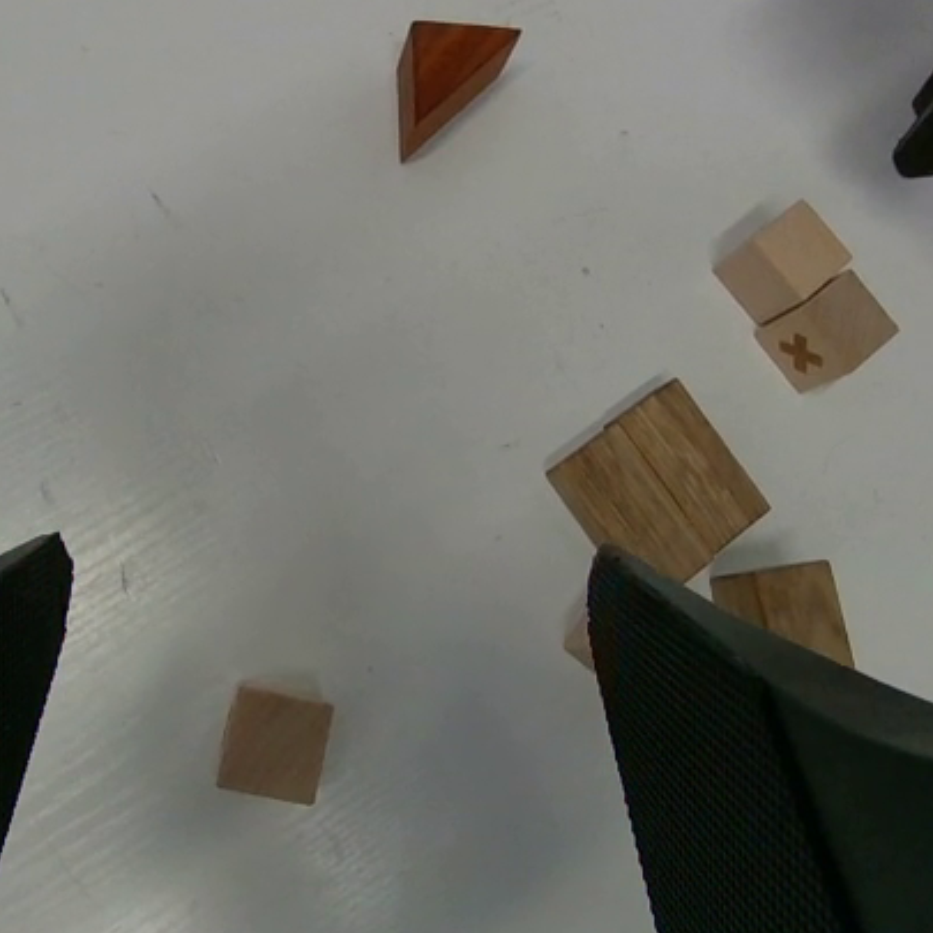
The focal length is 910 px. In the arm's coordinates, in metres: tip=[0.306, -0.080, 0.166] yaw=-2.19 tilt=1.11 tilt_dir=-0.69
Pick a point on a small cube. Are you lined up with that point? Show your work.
Small cube: pixel (277, 731)
Spot straight below the gripper: (272, 606)
Error right in the picture ≈ 0.001 m
Error up in the picture ≈ -0.038 m
Picture right, in the arm's axes = (cos(yaw), sin(yaw)) = (cos(-2.19), sin(-2.19)) = (-0.580, -0.814)
Picture up, in the arm's axes = (-sin(yaw), cos(yaw)) = (0.814, -0.580)
Move = error right × picture right + error up × picture up = 0.001 × (-0.580, -0.814) + (-0.038) × (0.814, -0.580) = (-0.032, 0.021) m
New position = tip + move = (0.306, -0.080) + (-0.032, 0.021) = (0.274, -0.059) m
Distance to move = √((-0.032)² + 0.021²) = 0.038 m
Lined up (within 0.02 m)? 0.038 ≥ 0.02, so no
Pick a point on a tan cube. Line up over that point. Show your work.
Tan cube: pixel (818, 342)
Spot straight below the gripper: (272, 606)
Error right in the picture ≈ 0.194 m
Error up in the picture ≈ 0.098 m
Picture right, in the arm's axes = (cos(yaw), sin(yaw)) = (cos(-2.19), sin(-2.19)) = (-0.580, -0.814)
Picture up, in the arm's axes = (-sin(yaw), cos(yaw)) = (0.814, -0.580)
Move = error right × picture right + error up × picture up = 0.194 × (-0.580, -0.814) + 0.098 × (0.814, -0.580) = (-0.033, -0.215) m
New position = tip + move = (0.306, -0.080) + (-0.033, -0.215) = (0.273, -0.295) m
Distance to move = √((-0.033)² + (-0.215)²) = 0.218 m
Lined up already (within 0.02 m)? 0.218 ≥ 0.02, so no
